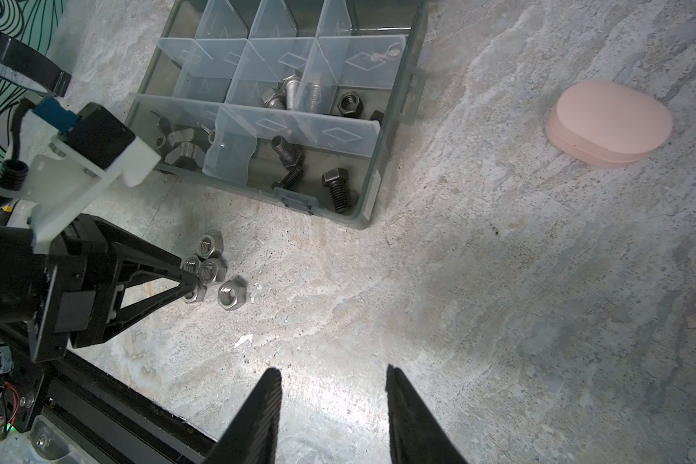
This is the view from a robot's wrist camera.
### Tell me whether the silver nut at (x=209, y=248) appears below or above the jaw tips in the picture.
above

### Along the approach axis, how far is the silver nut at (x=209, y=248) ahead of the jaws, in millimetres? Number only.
179

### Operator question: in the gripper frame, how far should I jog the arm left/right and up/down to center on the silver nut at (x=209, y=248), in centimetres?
12.4 to the left / 5.3 down

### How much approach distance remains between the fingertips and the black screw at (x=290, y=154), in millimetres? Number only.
193

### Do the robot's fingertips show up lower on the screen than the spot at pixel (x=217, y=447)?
no

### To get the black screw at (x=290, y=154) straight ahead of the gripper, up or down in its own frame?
up

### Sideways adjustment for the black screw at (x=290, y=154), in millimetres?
34 to the left

